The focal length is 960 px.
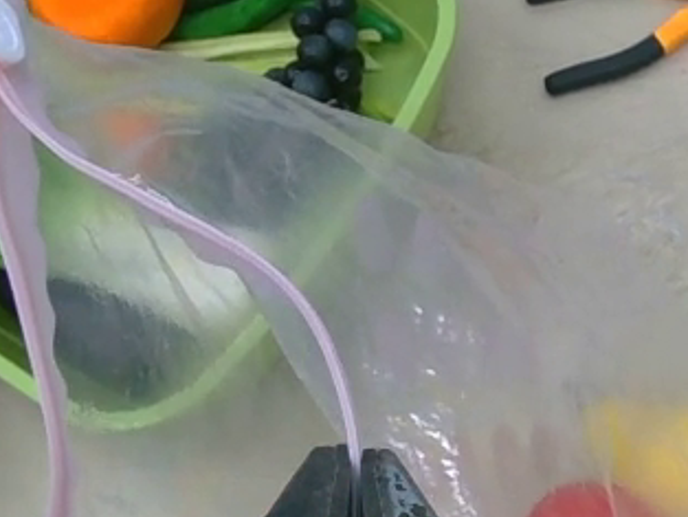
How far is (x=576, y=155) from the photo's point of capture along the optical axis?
1.560 ft

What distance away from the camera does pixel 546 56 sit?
50.2 centimetres

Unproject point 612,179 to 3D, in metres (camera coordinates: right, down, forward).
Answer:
(0.132, -0.039, 0.466)

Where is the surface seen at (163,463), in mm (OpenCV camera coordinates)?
(-86, 98, 462)

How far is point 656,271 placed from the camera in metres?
0.443

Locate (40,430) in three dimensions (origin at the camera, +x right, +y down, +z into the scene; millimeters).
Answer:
(-159, 90, 507)

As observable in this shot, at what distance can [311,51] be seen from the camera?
1.530 feet

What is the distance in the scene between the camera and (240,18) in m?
0.535

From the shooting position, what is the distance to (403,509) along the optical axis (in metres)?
0.110

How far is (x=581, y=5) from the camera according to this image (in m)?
0.507

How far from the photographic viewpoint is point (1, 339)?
46.2 centimetres

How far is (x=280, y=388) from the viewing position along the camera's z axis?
1.560 feet
